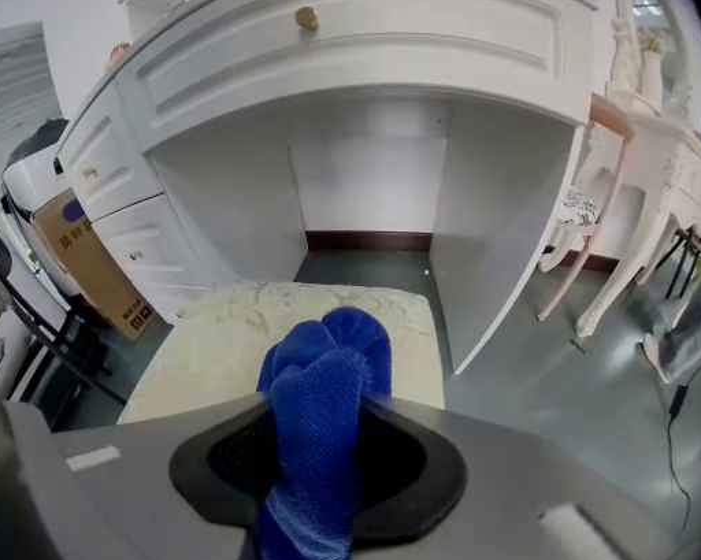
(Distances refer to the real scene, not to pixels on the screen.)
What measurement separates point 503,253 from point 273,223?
2.061 ft

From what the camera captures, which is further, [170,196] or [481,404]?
[481,404]

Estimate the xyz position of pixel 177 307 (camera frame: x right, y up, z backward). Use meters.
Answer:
(-0.513, -0.080, -0.483)

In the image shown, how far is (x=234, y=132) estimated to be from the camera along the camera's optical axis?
392 mm

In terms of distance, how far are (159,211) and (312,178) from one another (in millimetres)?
608

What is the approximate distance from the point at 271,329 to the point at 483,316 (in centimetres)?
43.1

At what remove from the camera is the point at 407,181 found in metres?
0.74

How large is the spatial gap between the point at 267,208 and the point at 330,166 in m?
0.31

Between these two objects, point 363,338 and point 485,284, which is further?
point 485,284

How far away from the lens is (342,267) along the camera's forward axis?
2.877 ft

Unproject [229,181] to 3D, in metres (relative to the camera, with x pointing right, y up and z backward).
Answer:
(-0.278, 0.236, -0.406)

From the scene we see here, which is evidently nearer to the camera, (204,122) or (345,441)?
(345,441)

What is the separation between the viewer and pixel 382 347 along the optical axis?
11.0 centimetres

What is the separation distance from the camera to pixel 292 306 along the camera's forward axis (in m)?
0.17

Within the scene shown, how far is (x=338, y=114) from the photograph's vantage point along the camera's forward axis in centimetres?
60.3

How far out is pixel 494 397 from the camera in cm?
46.4

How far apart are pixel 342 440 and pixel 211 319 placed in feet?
0.50

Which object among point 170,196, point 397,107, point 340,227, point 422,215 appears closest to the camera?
point 170,196

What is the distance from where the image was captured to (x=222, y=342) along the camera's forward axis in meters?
0.14

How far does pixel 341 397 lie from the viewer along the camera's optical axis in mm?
78

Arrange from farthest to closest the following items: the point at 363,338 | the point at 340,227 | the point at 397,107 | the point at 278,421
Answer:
the point at 340,227 → the point at 397,107 → the point at 363,338 → the point at 278,421

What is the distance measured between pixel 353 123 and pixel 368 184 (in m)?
0.23

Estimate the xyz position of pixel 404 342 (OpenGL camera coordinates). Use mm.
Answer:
(38, -44, -140)
